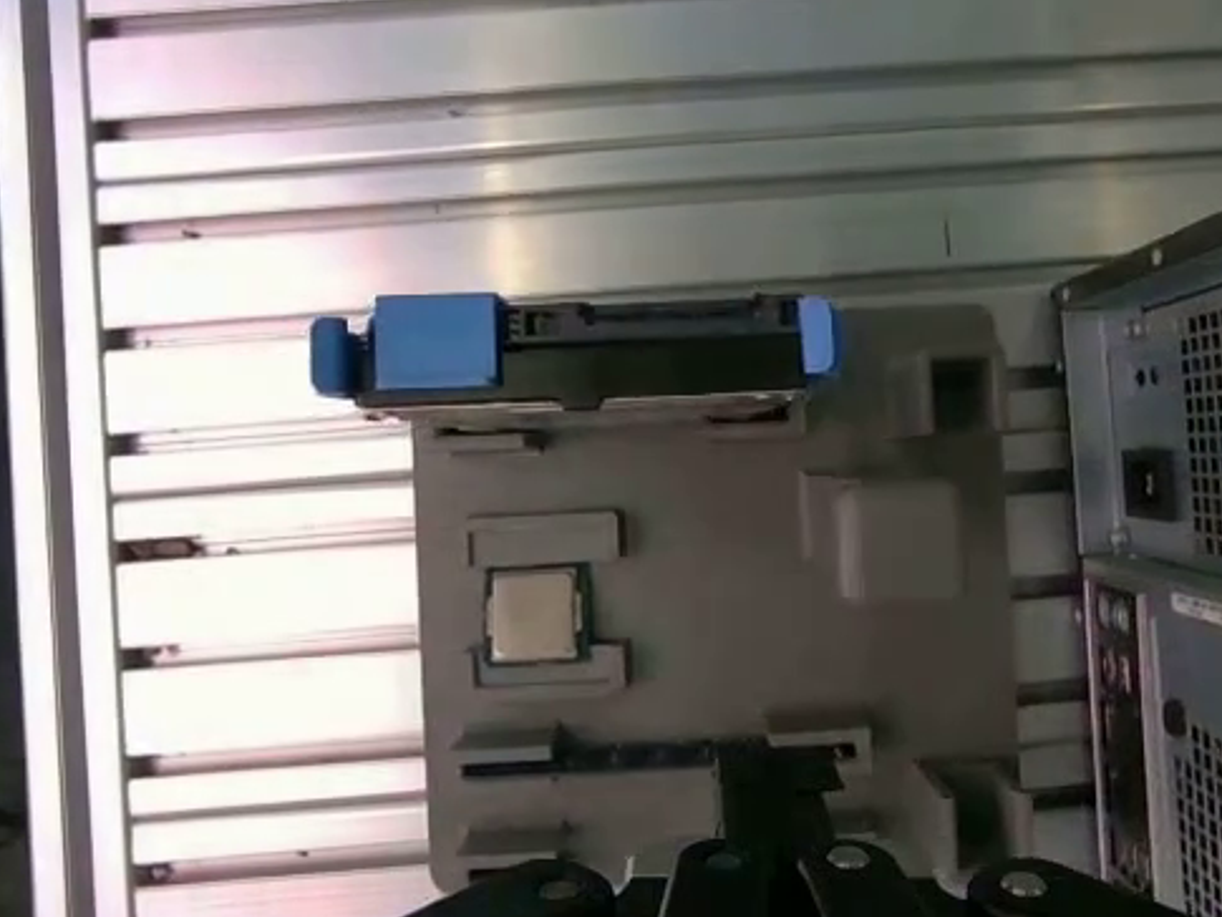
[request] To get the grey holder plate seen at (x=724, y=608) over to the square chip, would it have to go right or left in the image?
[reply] left
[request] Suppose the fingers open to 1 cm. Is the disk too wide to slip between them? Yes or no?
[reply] Yes.
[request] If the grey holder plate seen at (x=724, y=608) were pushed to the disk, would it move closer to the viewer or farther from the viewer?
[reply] closer
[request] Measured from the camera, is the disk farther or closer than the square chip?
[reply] closer
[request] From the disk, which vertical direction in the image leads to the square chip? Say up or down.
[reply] down
